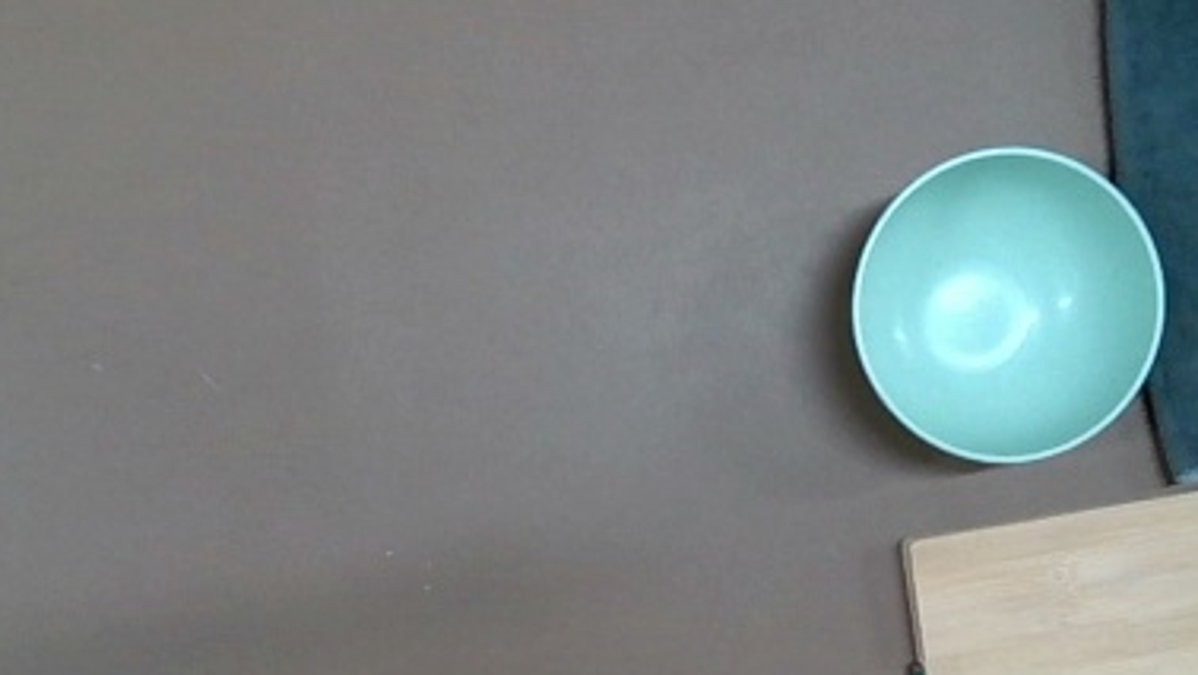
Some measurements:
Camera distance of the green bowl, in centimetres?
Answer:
About 56.1 cm
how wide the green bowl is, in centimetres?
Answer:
About 13.0 cm
